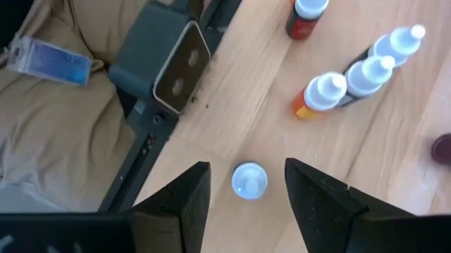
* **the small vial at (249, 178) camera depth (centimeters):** 12.7
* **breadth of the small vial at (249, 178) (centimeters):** 2.0
